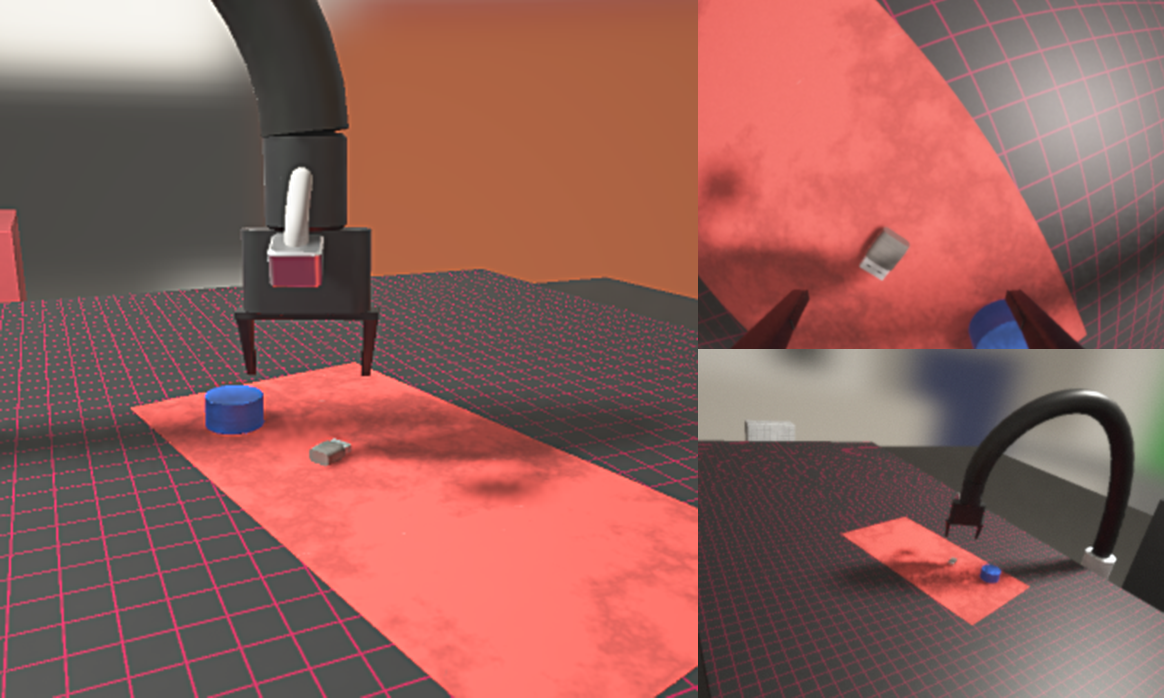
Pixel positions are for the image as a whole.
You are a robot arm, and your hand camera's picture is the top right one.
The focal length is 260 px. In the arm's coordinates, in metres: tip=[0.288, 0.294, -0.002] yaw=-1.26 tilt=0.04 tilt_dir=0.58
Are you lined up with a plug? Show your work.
Plug: at (884, 252)
Spot straight below the gripper: (908, 230)
Gap right in the image ≈ -0.015 m
Gap up in the image ≈ -0.010 m
Image right, in the arm's axes = (cos(yaw), sin(yaw)) = (cos(-1.26), sin(-1.26)) = (0.306, -0.952)
Image up, in the arm's axes = (-sin(yaw), cos(yaw)) = (0.952, 0.306)
Move = gap right × image right + gap up × image up = -0.015 × (0.306, -0.952) + (-0.010) × (0.952, 0.306) = (-0.014, 0.011) m
Goal = tip + move = (0.288, 0.294) + (-0.014, 0.011) = (0.274, 0.305) m
Length of the move = √((-0.014)² + 0.011²) = 0.018 m
Lined up (within 0.02 m)? 0.018 < 0.02, so yes
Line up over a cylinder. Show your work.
Cylinder: at (997, 336)
Spot straight below the gripper: (908, 230)
Gap right in the image ≈ 0.060 m
Gap up in the image ≈ -0.069 m
Image right, in the arm's axes = (cos(yaw), sin(yaw)) = (cos(-1.26), sin(-1.26)) = (0.306, -0.952)
Image up, in the arm's axes = (-sin(yaw), cos(yaw)) = (0.952, 0.306)
Move = gap right × image right + gap up × image up = 0.060 × (0.306, -0.952) + (-0.069) × (0.952, 0.306) = (-0.047, -0.078) m
Goal = tip + move = (0.288, 0.294) + (-0.047, -0.078) = (0.241, 0.216) m
Length of the move = √((-0.047)² + (-0.078)²) = 0.091 m
Lined up to begin with (within 0.02 m)? 0.091 ≥ 0.02, so no
